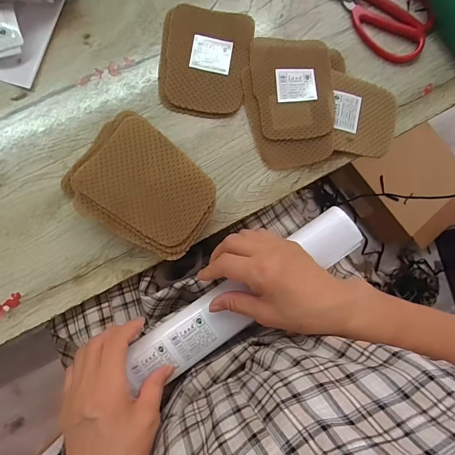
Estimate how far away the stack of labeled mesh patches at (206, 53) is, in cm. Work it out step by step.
Endpoints: (211, 10), (194, 114)
Actual span: about 11.8 cm
Apparent span = sqrt((211 - 194)^2 + (114 - 10)^2) = 105 px
Focal length: about 340 px
Depth = focal length * actual span / apparent span = 340 * 11.8 / 105 = 38.2 cm
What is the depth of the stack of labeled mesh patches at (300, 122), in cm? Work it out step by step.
Endpoints: (292, 40), (292, 169)
Actual span: about 14.6 cm
Apparent span = 169 - 40 = 129 px
Depth = focal length * actual span / apparent span = 340 * 14.6 / 129 = 38.5 cm
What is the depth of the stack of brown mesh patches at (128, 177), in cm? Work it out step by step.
Endpoints: (89, 148), (200, 235)
Actual span: about 14.7 cm
Apparent span = sqrt((200 - 89)^2 + (235 - 148)^2) = 141 px
Depth = focal length * actual span / apparent span = 340 * 14.7 / 141 = 35.4 cm
